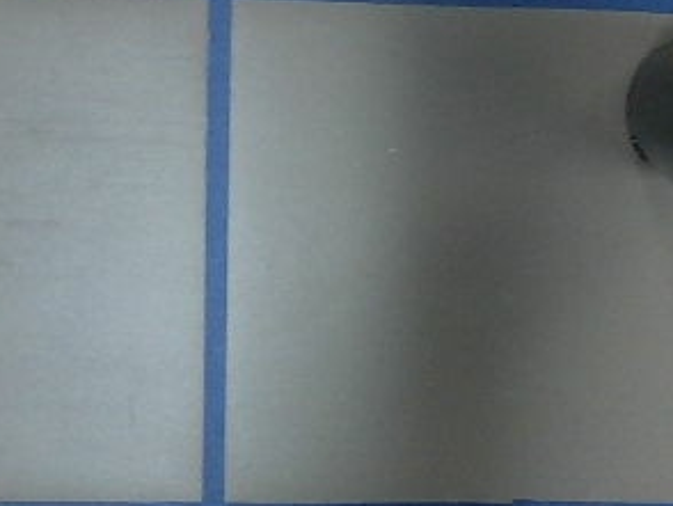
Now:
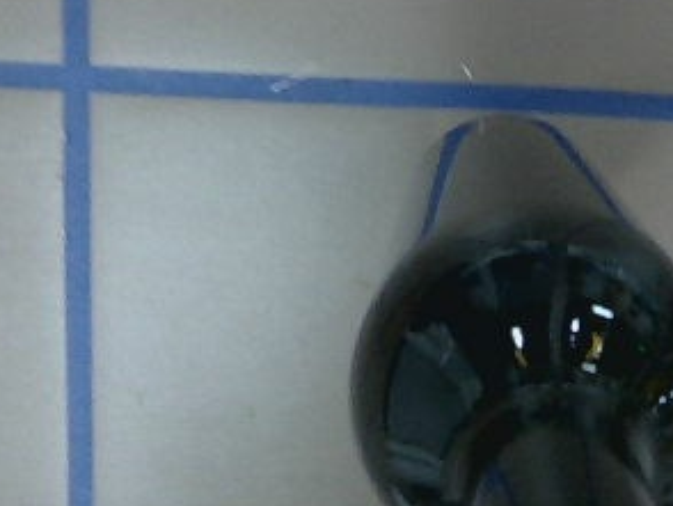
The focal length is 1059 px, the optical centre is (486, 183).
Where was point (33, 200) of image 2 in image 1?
[179, 92]
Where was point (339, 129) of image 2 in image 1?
[446, 27]
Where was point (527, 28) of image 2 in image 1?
out of view
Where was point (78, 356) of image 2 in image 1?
[217, 229]
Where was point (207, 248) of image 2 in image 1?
[331, 132]
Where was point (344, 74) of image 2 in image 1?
out of view
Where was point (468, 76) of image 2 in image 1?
out of view
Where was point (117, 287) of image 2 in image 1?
[253, 167]
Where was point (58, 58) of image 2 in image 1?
out of view
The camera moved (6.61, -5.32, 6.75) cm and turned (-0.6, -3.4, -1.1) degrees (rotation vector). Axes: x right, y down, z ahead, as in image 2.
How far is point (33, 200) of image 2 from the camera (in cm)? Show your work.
Match in image 1: (179, 92)
Lens distortion: small
With the camera's turn undone = (179, 92) rotated by (0.6, 3.4, 1.1) degrees = (248, 77)
Disparity in x = 248 − 33 = 215 px
Pixels from centre = 248 − 486 = -238 px
Depth = (focal length × move right − pixels from centre × move ahead) / disparity = (1059 × 6.61 − (-238) × 6.75) / 215 = (6999.99 − (-1606.5)) / 215 = 8606.49 / 215 = 40.0 cm
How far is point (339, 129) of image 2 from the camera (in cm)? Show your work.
Match in image 1: (446, 27)
Lens distortion: small
With the camera's turn undone = (446, 27) rotated by (0.6, 3.4, 1.1) degrees = (512, 16)
Disparity in x = 512 − 339 = 173 px
Pixels from centre = 512 − 486 = 26 px
Depth = (focal length × move right − pixels from centre × move ahead) / disparity = (1059 × 6.61 − 26 × 6.75) / 173 = (6999.99 − 175.5) / 173 = 6824.49 / 173 = 39.4 cm
